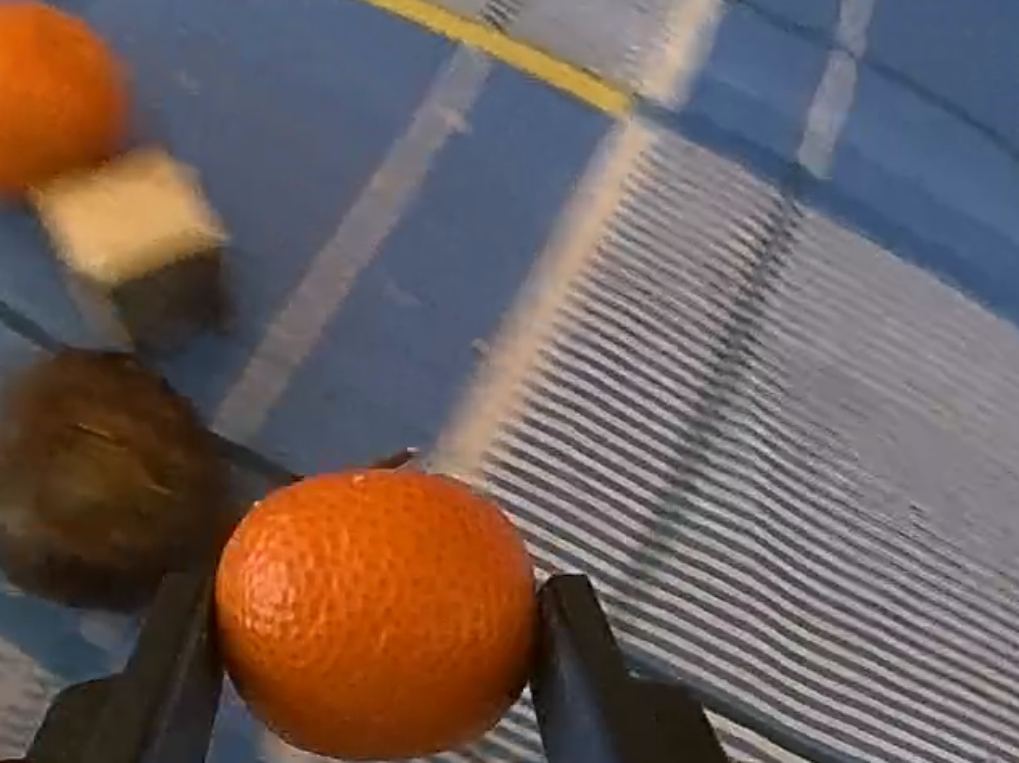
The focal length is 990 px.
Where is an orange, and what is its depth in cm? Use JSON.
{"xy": [372, 594], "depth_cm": 9.9}
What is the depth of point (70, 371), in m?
0.160
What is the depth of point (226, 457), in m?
0.177
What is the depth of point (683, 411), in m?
0.181
